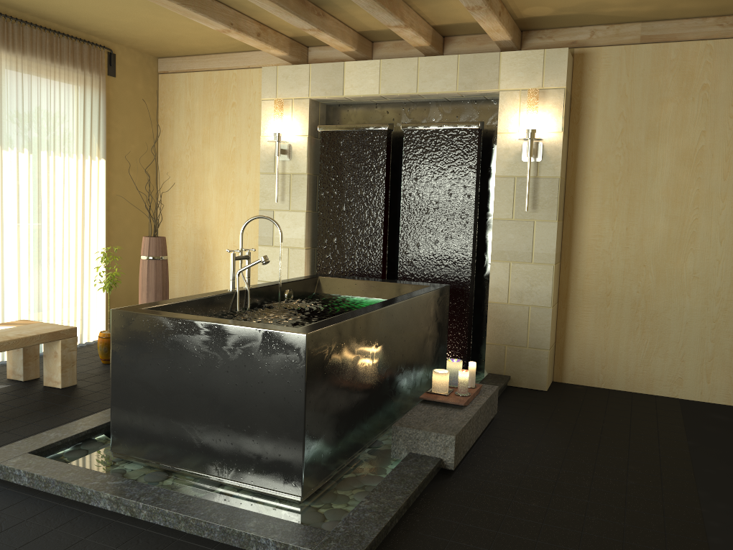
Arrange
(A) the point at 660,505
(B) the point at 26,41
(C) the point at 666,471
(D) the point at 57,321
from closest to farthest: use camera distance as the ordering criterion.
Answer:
(A) the point at 660,505
(C) the point at 666,471
(B) the point at 26,41
(D) the point at 57,321

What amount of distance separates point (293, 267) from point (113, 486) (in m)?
2.90

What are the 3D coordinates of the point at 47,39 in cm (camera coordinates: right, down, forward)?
(-250, -185, 498)

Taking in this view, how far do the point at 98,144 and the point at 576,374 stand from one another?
4415mm

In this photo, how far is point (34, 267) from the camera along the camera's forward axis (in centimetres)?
506

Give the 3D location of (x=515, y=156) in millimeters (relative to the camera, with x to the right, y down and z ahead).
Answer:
(1074, -854, 4576)

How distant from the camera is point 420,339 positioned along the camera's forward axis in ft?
13.3

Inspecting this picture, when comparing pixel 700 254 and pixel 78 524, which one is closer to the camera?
pixel 78 524

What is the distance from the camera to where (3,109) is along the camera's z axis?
4696 mm

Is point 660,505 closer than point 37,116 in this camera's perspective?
Yes

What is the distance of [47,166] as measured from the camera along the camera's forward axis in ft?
16.7

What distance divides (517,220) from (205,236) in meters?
3.04

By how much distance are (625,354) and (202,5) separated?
385cm

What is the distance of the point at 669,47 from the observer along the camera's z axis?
174 inches

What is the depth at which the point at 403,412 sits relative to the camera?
3834mm

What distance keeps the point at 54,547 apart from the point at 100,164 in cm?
396

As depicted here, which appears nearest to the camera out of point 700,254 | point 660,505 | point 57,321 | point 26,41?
point 660,505

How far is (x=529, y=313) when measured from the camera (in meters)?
4.63

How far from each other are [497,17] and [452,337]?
229 centimetres

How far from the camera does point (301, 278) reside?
4.62m

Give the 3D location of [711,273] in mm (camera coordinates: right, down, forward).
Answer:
(2402, -10, 4430)

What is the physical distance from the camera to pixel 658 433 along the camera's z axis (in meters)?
3.82

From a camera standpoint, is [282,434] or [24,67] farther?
[24,67]
